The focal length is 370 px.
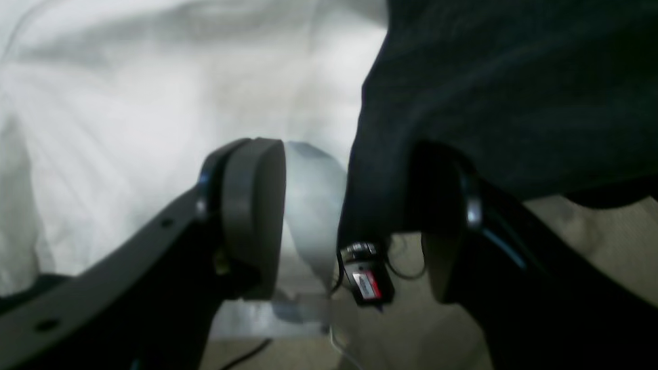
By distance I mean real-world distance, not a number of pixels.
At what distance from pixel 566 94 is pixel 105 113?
0.155 m

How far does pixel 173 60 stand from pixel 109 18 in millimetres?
24

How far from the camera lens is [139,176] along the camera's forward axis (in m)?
0.148

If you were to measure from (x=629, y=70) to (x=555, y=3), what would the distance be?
26mm

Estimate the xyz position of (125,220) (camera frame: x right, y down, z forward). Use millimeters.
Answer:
(-82, 15, 153)

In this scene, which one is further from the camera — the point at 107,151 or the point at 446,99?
the point at 107,151

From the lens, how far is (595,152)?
0.328ft

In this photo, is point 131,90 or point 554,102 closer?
point 554,102

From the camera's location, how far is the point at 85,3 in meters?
0.128

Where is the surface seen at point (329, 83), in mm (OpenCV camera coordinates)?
(0, -31, 114)

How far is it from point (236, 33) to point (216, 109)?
26mm

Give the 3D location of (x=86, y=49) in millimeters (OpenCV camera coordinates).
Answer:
(-84, -47, 135)

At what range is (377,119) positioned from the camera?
11.2cm

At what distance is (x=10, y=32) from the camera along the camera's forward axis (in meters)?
0.146

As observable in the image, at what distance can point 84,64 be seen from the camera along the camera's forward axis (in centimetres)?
13.8

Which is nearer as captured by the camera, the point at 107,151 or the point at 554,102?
the point at 554,102

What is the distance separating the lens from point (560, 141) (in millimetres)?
102

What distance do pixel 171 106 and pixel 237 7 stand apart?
4.3 centimetres

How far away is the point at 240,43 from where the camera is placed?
119mm

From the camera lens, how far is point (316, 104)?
11.7cm
